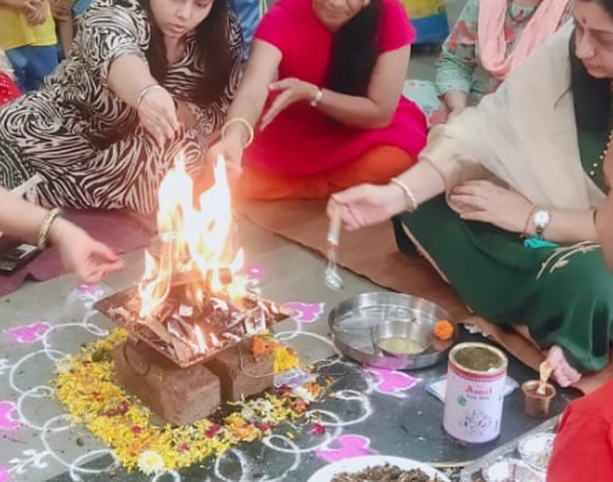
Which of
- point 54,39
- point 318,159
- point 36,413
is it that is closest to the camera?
point 36,413

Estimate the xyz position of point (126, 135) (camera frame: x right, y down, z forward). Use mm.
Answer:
(-648, -379, 3944)

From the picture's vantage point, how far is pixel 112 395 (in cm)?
288

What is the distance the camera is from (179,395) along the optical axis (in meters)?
2.72

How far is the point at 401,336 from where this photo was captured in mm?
3278

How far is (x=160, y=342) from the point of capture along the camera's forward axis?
2.67m

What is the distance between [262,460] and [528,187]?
1.13 metres

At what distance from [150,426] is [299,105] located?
5.19 feet

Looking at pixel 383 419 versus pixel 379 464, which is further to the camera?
pixel 383 419

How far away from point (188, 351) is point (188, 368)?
8 centimetres

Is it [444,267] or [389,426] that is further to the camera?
[444,267]

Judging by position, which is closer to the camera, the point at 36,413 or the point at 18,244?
the point at 36,413

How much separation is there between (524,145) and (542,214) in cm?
21

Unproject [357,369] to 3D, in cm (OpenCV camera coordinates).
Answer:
(13, 35, 308)

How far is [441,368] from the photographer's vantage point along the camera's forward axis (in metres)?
3.12

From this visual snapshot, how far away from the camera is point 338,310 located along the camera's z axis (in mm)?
3266

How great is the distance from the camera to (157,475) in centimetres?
262

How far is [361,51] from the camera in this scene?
385cm

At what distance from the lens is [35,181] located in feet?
12.7

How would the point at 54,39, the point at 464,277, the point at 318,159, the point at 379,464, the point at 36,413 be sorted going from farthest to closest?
the point at 54,39 > the point at 318,159 > the point at 464,277 > the point at 36,413 > the point at 379,464

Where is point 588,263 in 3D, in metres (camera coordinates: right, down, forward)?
(0.72, 0.05, 3.01)

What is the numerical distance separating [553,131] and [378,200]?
1.77 ft

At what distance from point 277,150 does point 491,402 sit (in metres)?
1.64
